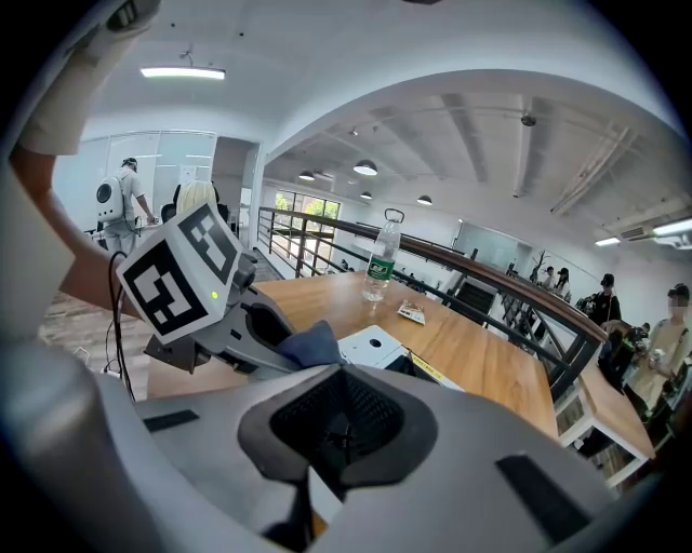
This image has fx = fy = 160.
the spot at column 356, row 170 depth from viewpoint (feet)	10.1
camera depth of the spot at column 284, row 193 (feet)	17.9
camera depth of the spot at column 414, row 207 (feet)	18.6
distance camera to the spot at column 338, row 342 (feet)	0.9
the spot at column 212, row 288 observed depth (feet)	0.3
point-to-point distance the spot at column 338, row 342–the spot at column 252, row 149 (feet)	14.9
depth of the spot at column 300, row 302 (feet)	1.7
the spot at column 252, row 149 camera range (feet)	9.2
